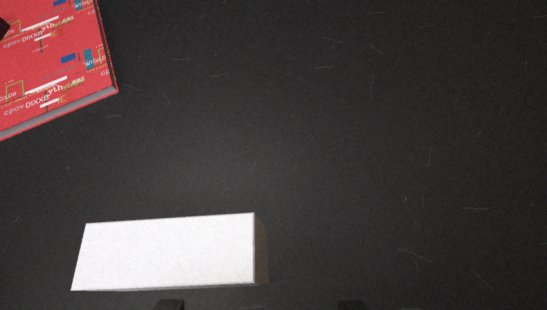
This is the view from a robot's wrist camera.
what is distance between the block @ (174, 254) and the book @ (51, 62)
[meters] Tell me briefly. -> The book @ (51, 62) lies at a distance from the block @ (174, 254) of about 0.247 meters.
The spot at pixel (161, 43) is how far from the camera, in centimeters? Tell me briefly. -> The distance between the lens and the spot at pixel (161, 43) is 29.0 centimeters.
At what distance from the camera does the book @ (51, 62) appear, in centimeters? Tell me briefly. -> Measured from the camera, the book @ (51, 62) is 28.1 centimeters away.
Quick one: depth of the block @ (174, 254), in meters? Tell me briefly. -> The estimated depth of the block @ (174, 254) from the camera is 0.151 meters.
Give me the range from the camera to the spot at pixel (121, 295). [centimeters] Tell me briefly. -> The spot at pixel (121, 295) is at a depth of 19.6 centimeters.
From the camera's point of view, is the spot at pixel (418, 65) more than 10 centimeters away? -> yep
